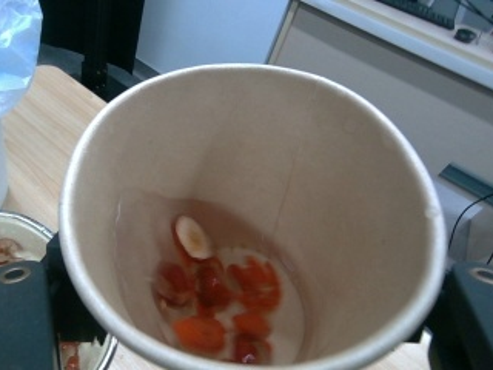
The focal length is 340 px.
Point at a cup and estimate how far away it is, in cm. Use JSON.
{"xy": [336, 154], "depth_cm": 10.2}
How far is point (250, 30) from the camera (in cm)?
140.8
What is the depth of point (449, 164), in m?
1.200
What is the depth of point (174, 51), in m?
1.686
